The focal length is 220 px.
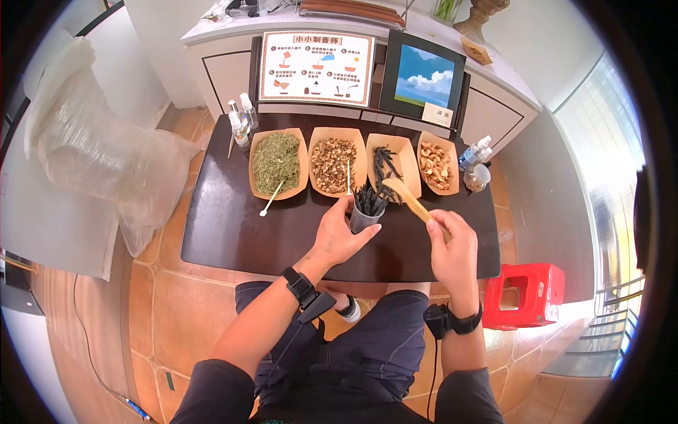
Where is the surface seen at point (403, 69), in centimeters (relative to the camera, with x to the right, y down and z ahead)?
(21.4, -39.6, 43.7)

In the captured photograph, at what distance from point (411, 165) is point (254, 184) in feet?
1.131

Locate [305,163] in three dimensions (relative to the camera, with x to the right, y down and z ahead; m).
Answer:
(-0.033, -0.118, 0.440)

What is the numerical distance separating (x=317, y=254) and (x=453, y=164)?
0.410 meters

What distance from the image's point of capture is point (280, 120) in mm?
959

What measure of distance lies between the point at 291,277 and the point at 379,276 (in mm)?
285

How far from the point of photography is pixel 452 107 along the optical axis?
481 millimetres

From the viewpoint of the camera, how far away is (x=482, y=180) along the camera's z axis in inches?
16.61

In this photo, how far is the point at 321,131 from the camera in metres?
0.470

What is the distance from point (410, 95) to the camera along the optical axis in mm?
477

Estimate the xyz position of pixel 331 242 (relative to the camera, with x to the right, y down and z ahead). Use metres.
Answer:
(0.017, 0.037, 0.361)

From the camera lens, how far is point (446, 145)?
1.571 ft

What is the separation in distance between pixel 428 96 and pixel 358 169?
0.318 meters

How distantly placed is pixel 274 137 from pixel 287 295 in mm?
328

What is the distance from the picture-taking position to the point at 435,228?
28.4 centimetres

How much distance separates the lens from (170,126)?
1.153m

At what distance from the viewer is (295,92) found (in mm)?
497

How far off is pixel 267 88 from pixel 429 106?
44.5cm
